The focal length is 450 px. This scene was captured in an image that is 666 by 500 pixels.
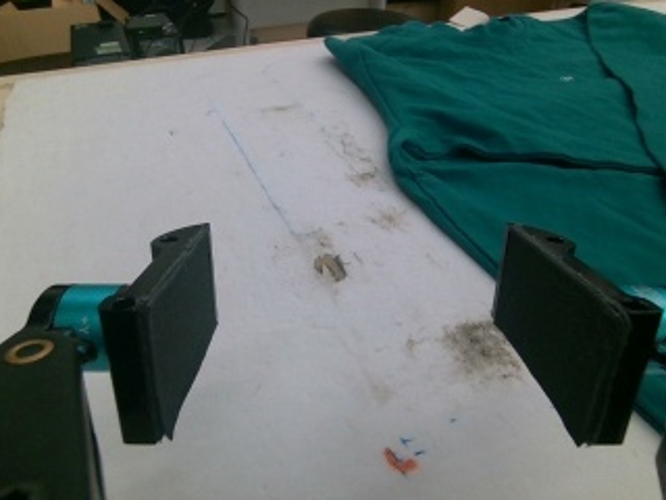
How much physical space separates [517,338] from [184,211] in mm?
162

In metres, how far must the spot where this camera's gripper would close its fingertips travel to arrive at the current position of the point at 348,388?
0.046

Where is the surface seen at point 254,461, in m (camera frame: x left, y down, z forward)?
(0.022, 0.059, 0.125)

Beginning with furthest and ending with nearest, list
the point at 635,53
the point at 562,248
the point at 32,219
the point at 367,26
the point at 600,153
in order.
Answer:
1. the point at 367,26
2. the point at 635,53
3. the point at 600,153
4. the point at 32,219
5. the point at 562,248

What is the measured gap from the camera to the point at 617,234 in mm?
200

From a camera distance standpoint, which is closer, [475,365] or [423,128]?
[475,365]

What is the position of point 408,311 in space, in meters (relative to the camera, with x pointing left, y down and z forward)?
(-0.028, 0.023, 0.168)

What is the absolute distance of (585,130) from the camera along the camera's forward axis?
271 mm

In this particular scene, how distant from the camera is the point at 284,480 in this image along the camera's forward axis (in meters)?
0.121

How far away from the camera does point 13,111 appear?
0.295 m

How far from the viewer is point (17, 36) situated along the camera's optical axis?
1.977 meters

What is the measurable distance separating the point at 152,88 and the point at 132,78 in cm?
3.1

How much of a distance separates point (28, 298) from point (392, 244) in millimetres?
147

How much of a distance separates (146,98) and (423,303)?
249mm

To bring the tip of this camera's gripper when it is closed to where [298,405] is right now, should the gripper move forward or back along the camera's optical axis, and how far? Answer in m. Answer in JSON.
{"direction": "forward", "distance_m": 0.024}

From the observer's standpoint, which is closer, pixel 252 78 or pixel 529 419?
pixel 529 419

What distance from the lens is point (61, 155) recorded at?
25.1 cm

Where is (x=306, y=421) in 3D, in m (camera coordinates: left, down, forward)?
(0.008, 0.051, 0.134)

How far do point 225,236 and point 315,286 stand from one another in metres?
0.050

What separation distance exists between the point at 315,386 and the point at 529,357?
0.228 feet

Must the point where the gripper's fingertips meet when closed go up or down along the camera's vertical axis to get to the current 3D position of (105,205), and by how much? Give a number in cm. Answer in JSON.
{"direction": "up", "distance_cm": 2.9}

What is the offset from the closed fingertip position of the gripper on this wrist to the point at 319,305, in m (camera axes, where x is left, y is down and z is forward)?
(0.011, 0.013, 0.055)

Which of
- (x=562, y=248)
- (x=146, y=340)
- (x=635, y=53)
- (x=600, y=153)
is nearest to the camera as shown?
(x=146, y=340)

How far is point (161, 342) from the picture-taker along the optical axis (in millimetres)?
74

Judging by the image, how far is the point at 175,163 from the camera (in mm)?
245

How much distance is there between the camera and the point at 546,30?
43.2 centimetres

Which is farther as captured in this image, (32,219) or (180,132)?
(180,132)
